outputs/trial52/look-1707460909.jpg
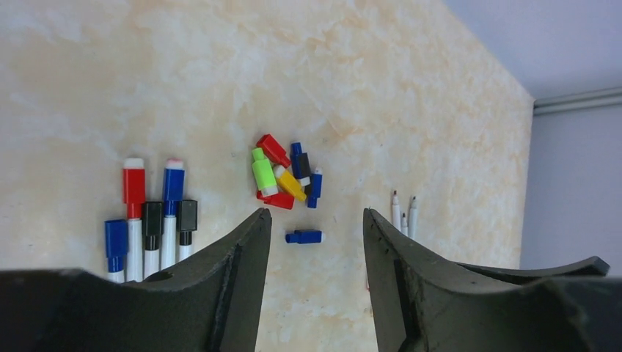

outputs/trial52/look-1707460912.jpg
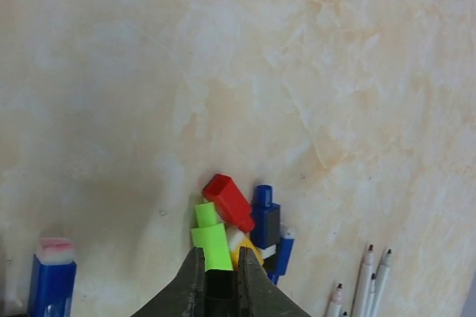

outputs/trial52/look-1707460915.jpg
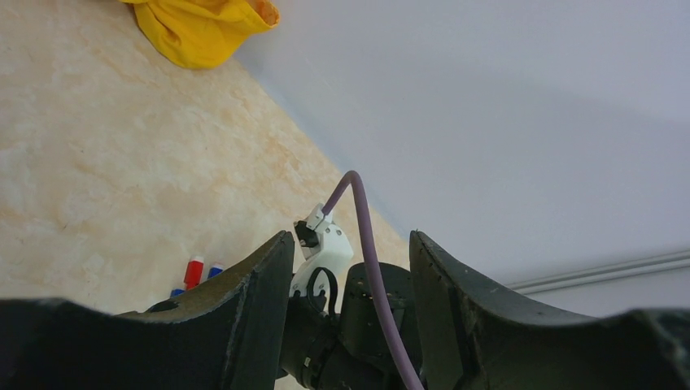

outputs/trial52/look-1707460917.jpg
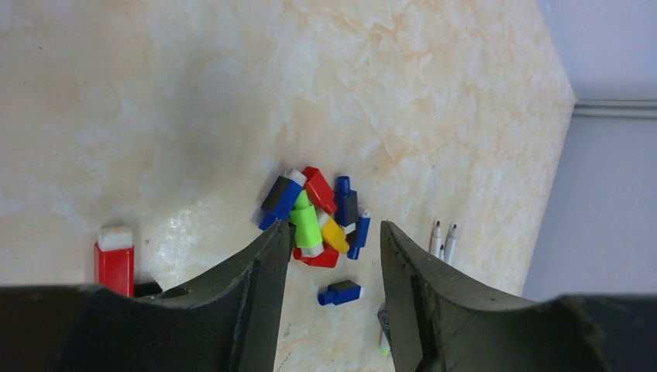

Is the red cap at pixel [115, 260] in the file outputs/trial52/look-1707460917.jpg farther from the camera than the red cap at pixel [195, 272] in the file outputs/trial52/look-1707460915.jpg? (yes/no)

no

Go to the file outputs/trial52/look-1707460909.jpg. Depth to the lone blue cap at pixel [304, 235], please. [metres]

0.295

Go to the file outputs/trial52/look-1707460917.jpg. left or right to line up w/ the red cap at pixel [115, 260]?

left

